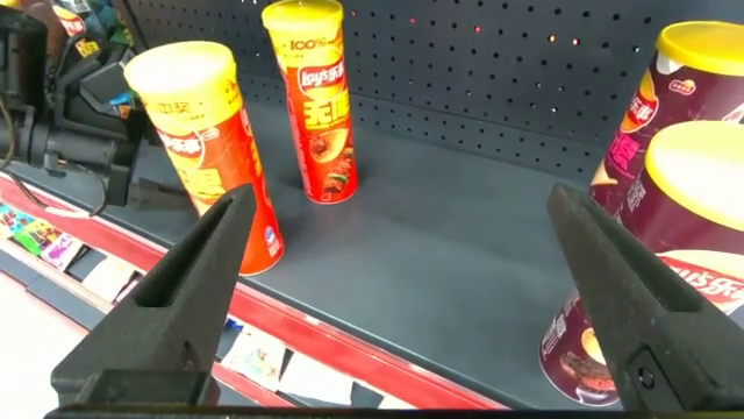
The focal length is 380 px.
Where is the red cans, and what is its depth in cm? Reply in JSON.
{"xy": [210, 163], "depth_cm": 27.5}
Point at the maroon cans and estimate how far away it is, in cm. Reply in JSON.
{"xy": [686, 243], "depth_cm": 16.1}
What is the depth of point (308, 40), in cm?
31.3
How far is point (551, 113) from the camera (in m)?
0.43
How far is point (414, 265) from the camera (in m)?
0.39
